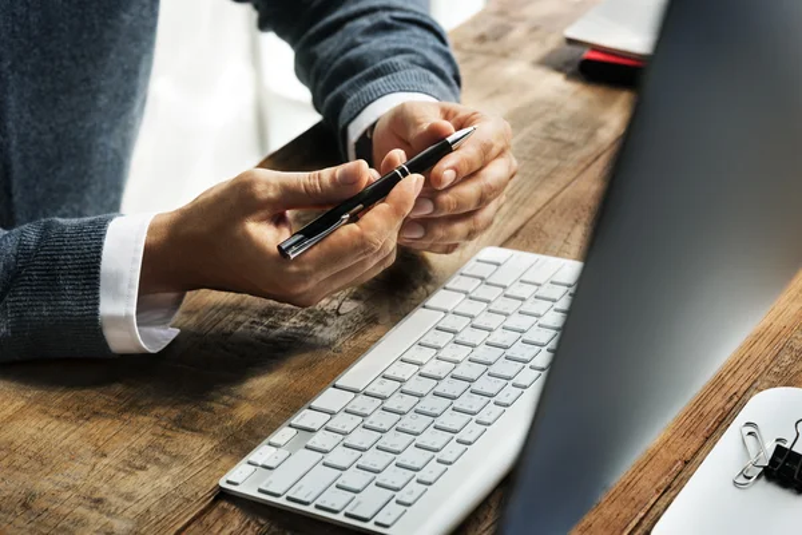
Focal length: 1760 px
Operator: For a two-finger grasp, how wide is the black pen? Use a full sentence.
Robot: To grasp the black pen, the gripper must open about 0.4 inches.
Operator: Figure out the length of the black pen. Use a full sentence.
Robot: The estimate for the length of the black pen is 5.3 inches.
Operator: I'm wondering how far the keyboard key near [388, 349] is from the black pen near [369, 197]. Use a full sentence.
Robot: The distance separating the black pen near [369, 197] and the keyboard key near [388, 349] is roughly 3.8 inches.
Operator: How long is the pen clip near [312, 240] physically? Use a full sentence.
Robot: At full length, the pen clip near [312, 240] measures close to 1.7 inches.
